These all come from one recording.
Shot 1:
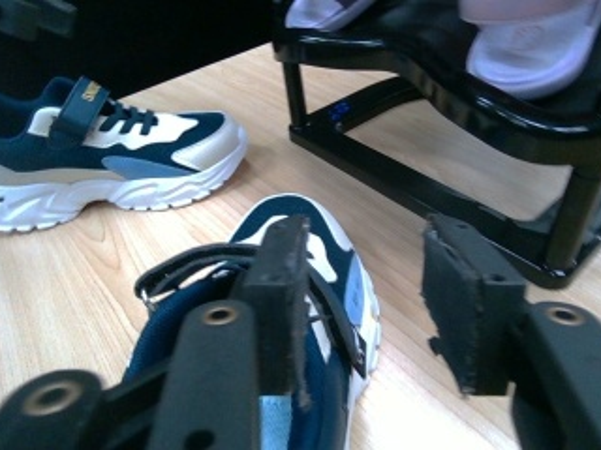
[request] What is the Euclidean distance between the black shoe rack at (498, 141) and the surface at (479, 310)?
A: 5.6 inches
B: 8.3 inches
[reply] A
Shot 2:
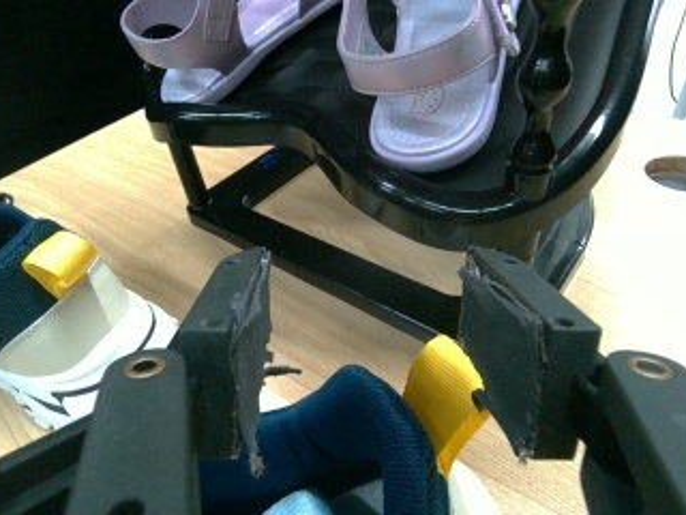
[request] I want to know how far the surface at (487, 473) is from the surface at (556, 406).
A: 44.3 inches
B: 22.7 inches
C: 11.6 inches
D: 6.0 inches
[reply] D
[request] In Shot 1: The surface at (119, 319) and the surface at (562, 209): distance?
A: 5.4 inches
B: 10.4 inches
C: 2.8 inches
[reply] B
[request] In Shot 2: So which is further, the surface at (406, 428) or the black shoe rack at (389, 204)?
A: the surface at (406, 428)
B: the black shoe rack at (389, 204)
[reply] B
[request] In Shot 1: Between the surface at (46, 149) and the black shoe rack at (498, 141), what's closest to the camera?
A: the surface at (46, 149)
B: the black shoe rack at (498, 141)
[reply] B
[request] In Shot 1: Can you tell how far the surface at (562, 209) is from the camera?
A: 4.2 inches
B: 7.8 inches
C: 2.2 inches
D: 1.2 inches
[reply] B
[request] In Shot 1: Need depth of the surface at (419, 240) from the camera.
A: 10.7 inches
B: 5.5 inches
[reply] A
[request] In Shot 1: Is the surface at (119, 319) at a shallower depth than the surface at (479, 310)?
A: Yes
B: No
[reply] B
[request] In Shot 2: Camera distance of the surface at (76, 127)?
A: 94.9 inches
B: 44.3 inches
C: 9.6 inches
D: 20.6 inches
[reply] B
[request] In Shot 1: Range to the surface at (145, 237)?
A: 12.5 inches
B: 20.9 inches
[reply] A
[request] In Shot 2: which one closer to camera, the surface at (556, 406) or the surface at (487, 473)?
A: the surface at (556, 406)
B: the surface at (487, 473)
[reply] A
